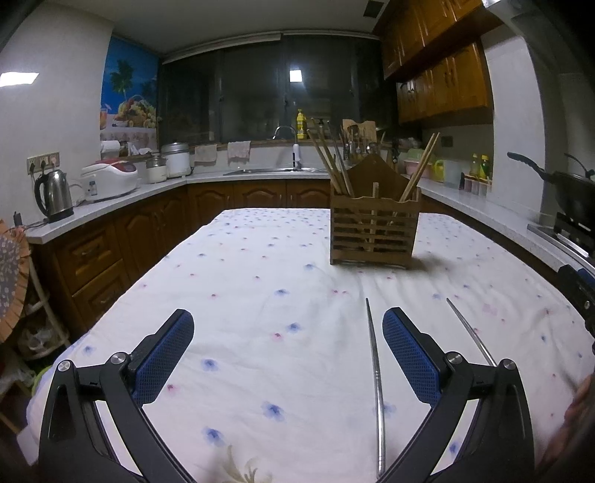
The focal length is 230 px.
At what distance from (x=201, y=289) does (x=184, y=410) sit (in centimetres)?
18.7

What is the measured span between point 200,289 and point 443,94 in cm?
155.4

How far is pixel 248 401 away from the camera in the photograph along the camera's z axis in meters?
0.151

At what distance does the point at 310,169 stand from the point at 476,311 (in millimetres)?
1697

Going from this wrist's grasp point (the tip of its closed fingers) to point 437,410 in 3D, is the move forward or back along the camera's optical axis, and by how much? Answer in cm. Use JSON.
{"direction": "back", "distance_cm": 8.9}

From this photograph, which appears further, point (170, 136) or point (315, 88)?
point (170, 136)

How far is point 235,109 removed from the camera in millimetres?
1886

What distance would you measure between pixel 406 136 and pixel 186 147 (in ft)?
6.461

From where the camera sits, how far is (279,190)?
142.4 centimetres

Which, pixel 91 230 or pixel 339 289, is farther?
pixel 91 230

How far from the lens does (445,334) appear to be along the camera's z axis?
199 millimetres

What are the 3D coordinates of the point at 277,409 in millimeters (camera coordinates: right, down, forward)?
(-7, 129, 145)

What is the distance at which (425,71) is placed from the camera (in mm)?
1022

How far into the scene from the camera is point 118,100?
1253 mm

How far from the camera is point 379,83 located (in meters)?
1.647

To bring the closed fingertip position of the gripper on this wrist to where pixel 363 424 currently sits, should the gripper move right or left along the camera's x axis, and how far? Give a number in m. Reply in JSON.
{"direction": "right", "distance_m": 0.058}

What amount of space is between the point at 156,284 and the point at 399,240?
39.0 cm

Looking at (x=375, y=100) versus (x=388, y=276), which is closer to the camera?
(x=388, y=276)

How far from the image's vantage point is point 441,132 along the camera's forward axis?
139.4cm

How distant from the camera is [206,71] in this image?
1.746 m

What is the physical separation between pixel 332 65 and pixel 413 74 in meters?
0.801

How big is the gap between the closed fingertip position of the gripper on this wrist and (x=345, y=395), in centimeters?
10.5

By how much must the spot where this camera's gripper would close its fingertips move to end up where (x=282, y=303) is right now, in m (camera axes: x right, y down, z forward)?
(-0.005, 0.039, 0.148)

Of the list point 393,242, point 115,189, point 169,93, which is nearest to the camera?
point 393,242

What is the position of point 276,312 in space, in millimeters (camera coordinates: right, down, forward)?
(-12, 81, 262)

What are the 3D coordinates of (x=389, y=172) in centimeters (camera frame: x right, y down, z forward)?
(17.8, -12.5, 35.8)

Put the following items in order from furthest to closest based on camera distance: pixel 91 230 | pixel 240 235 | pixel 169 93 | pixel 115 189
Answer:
pixel 169 93
pixel 115 189
pixel 91 230
pixel 240 235
